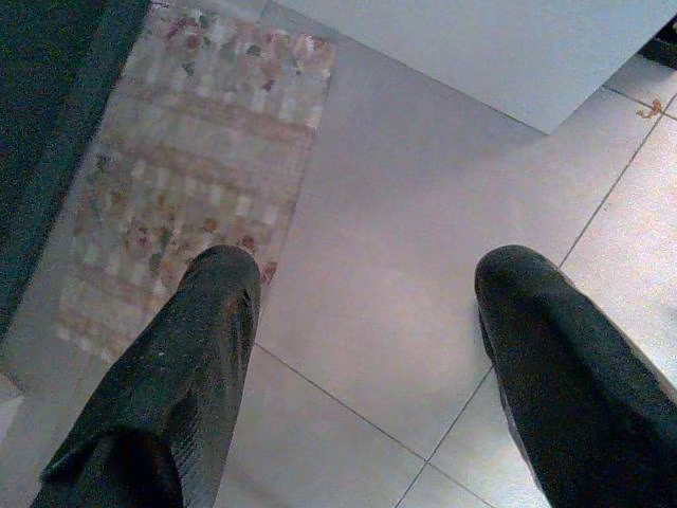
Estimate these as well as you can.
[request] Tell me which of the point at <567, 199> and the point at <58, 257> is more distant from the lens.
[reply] The point at <58, 257> is further.
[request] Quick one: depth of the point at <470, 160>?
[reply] Depth: 58.8 centimetres.
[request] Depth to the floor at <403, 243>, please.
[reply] 61.5 centimetres from the camera.
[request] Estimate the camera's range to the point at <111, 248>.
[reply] Around 72.9 centimetres.
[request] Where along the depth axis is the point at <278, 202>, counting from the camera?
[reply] It's 65.6 centimetres away.
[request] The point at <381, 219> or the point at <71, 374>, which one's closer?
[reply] Closer: the point at <381, 219>
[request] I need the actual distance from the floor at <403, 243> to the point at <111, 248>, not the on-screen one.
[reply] Roughly 48.7 centimetres in a straight line.
